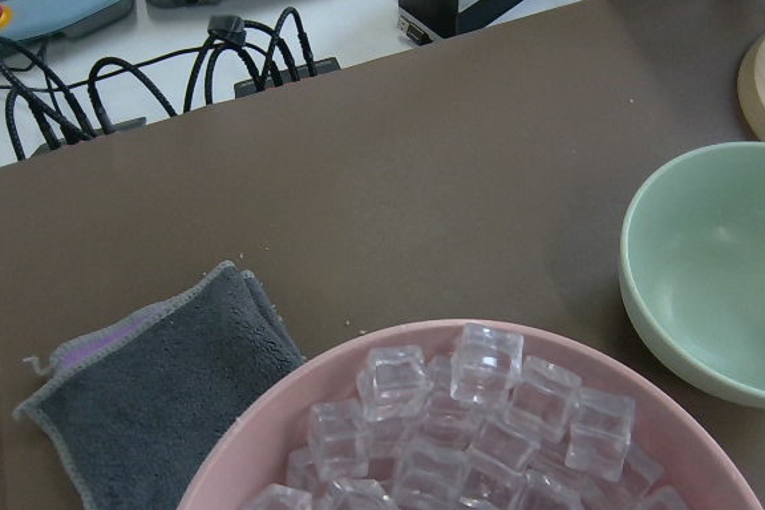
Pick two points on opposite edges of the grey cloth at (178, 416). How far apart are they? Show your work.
Real size ~ 12.6 cm
Opposite edges: (73, 482), (293, 344)
Size in pixels = sqrt((293 - 73)**2 + (482 - 344)**2) = 260 px
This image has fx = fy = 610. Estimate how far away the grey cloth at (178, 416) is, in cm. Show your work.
Depth = focal length * real size / size in pixels = 610 * 12.6 / 260 = 29.6 cm
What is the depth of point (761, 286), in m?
0.317
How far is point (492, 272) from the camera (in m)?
0.344
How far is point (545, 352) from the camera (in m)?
0.225
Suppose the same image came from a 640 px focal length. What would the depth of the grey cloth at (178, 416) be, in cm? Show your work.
Depth = focal length * real size / size in pixels = 640 * 12.6 / 260 = 31.0 cm
